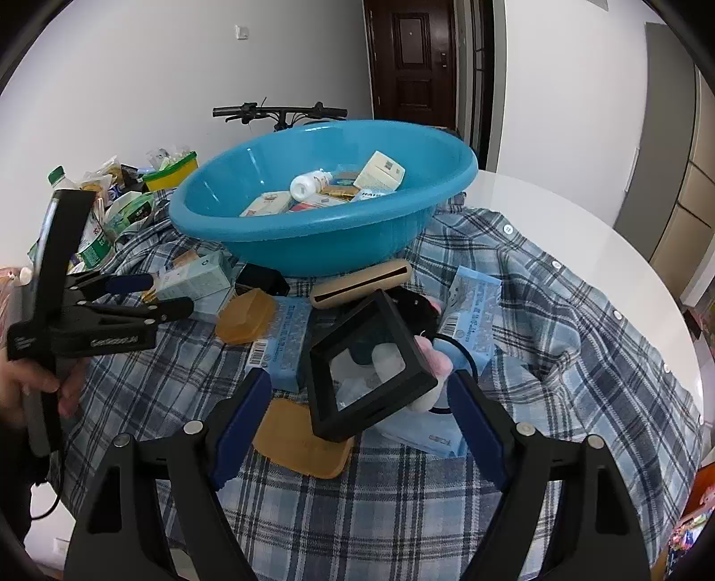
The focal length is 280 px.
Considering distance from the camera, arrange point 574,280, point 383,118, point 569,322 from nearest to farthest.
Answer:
point 569,322 < point 574,280 < point 383,118

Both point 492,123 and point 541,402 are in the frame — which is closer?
point 541,402

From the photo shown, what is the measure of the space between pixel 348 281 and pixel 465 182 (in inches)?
4.93

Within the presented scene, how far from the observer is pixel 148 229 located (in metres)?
0.31

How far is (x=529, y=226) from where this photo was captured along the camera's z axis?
0.32 metres

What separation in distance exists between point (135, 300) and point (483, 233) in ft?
1.51

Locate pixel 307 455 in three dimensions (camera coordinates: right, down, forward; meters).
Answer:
(-0.029, 0.093, 0.143)

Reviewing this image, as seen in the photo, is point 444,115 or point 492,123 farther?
point 444,115

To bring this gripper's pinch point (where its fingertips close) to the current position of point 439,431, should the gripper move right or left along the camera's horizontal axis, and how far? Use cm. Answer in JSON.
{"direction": "right", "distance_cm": 4.6}

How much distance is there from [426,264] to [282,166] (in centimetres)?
28.1

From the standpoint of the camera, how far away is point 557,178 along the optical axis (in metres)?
1.17

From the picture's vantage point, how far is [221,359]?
21.4cm

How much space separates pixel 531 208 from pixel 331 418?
0.42m

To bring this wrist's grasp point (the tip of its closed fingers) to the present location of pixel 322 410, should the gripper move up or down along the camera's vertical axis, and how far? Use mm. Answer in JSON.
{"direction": "down", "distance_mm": 26}

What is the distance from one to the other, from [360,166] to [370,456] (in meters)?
0.39

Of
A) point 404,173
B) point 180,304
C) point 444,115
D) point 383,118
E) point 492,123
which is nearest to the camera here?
point 180,304

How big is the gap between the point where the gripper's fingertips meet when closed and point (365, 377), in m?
0.04

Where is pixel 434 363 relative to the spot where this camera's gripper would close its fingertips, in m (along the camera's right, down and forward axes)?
(0.041, -0.002, 0.012)

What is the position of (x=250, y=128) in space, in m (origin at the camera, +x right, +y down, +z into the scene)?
(-0.535, -0.863, 1.129)

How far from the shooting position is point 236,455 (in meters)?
0.07

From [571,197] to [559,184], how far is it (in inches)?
4.94

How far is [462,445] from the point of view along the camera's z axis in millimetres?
135

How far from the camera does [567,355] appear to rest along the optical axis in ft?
0.49

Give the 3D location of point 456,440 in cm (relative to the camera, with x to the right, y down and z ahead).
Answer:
(5.8, 8.1, 13.5)

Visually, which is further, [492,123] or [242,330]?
[492,123]

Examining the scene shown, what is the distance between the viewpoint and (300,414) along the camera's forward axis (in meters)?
0.16

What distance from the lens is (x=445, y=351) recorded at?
0.572 ft
